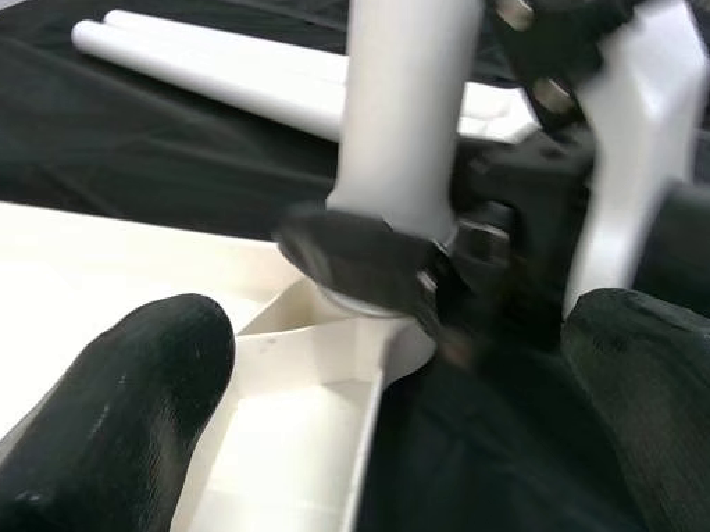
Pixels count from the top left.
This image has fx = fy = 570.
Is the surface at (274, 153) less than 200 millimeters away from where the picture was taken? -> No.
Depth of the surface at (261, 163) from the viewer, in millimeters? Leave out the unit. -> 315
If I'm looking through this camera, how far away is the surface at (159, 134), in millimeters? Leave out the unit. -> 331
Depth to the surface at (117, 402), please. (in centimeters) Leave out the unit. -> 6
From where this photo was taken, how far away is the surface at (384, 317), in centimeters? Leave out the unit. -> 17
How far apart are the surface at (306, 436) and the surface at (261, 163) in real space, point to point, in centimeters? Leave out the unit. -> 18
